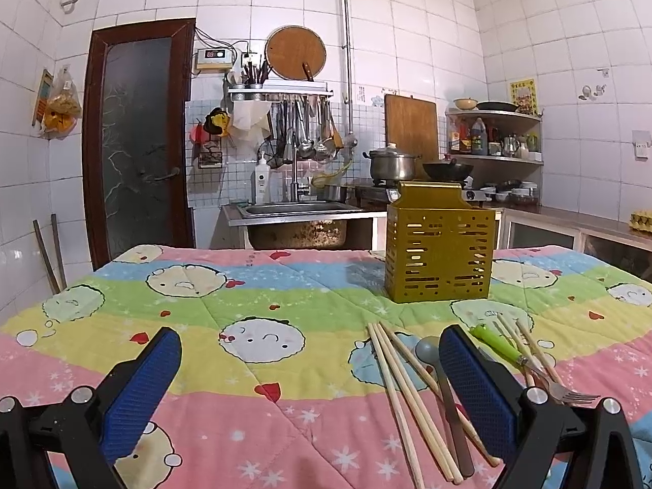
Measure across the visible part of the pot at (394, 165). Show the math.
Physical size ≈ 23.7 cm
Edge pixels: (370, 162), (415, 162)
Size in the image = 415 - 370 = 45 px
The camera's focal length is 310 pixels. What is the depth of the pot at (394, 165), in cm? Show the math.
Depth = focal length * physical size / size in the image = 310 * 23.7 / 45 = 163.3 cm
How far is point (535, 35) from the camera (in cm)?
150.1
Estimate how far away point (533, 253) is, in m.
0.576
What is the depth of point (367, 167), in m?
1.861
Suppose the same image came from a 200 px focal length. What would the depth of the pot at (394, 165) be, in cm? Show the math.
Depth = focal length * physical size / size in the image = 200 * 23.7 / 45 = 105.3 cm
